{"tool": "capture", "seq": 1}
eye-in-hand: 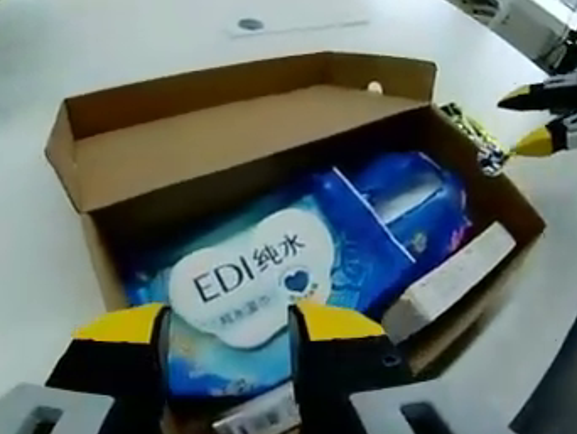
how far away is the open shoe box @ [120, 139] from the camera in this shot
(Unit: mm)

273

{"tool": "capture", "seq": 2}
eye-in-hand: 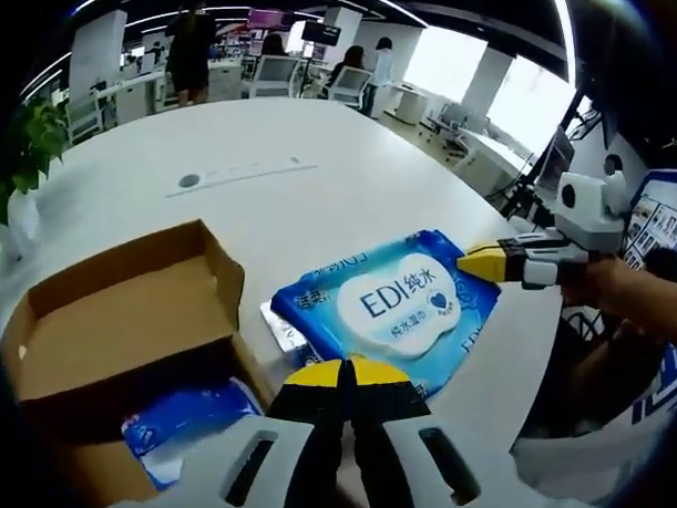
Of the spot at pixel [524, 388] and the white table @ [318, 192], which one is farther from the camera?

white table @ [318, 192]

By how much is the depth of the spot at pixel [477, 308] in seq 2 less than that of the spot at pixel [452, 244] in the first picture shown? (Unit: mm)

98

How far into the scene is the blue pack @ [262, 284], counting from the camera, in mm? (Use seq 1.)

224

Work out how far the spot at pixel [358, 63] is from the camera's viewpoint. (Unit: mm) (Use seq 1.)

359

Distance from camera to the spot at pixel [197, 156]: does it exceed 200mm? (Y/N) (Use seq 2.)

Y.

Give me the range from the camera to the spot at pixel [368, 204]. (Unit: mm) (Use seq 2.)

398

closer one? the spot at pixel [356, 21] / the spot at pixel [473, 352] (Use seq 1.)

spot at pixel [473, 352]

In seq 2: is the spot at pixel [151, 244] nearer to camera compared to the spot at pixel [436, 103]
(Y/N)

Y.

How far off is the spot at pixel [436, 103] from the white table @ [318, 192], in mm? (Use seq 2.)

5140

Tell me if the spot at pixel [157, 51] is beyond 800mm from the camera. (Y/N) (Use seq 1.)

N.

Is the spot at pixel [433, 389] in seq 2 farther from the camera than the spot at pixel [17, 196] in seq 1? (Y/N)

N.

